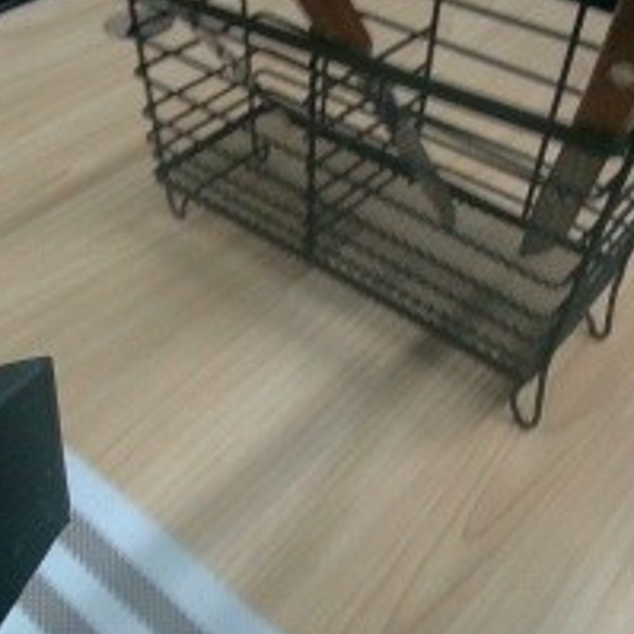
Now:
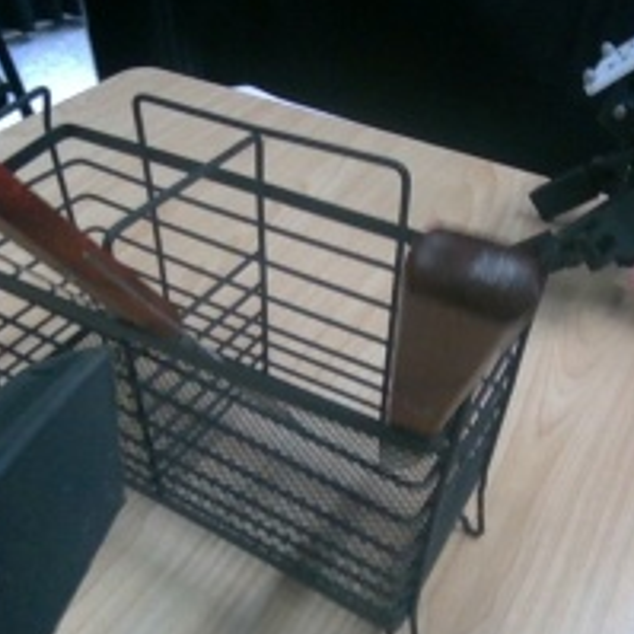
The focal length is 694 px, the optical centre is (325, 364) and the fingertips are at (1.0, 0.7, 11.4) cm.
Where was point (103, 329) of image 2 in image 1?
[298, 51]
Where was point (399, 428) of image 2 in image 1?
[585, 127]
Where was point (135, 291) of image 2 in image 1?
out of view
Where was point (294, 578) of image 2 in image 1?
[437, 338]
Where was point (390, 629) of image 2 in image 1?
[515, 398]
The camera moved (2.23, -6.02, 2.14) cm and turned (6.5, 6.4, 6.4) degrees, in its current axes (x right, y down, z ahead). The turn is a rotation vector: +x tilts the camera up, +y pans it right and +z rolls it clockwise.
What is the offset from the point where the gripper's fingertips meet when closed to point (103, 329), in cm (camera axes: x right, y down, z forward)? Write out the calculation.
In image 1: (298, 51)
Lens distortion: small
With the camera's turn undone = (298, 51) rotated by (-6.5, -6.4, -6.4) degrees = (193, 147)
Shift in y = 147 - 329 = -182 px
Pixels from centre = 147 - 364 = -217 px
Depth = (focal length * move down - pixels from centre * move ahead) / shift = (694 * (-6.02) - (-217) * 2.14) / (-182) = (-4177.88 - (-464.38)) / (-182) = -3713.5 / (-182) = 20.4 cm
Right of the camera = (x - centre x) * depth / focal length = (103 - 325) * 20.4 / 694 = -6.5 cm
Down from the camera = (y - centre y) * depth / focal length = (329 - 364) * 20.4 / 694 = -1.0 cm
From the fingertips = (right, down, depth) - fingertips = (-6.5, -1.0, 20.4) - (1.0, 0.7, 11.4) = (-7.5, -1.7, 9.0) cm
If I closed now, would that point be between the fingertips? no
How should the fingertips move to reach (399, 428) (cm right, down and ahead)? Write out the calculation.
In image 1: (585, 127)
Lens distortion: small
With the camera's turn undone = (585, 127) rotated by (-6.5, -6.4, -6.4) degrees = (471, 197)
Shift in y = 197 - 428 = -231 px
Pixels from centre = 197 - 364 = -167 px
Depth = (focal length * move down - pixels from centre * move ahead) / shift = (694 * (-6.02) - (-167) * 2.14) / (-231) = (-4177.88 - (-357.38)) / (-231) = -3820.5 / (-231) = 16.5 cm
Right of the camera = (x - centre x) * depth / focal length = (399 - 325) * 16.5 / 694 = 1.8 cm
Down from the camera = (y - centre y) * depth / focal length = (428 - 364) * 16.5 / 694 = 1.5 cm
From the fingertips = (right, down, depth) - fingertips = (1.8, 1.5, 16.5) - (1.0, 0.7, 11.4) = (0.8, 0.8, 5.1) cm
If I closed now, would that point be between the fingertips? no
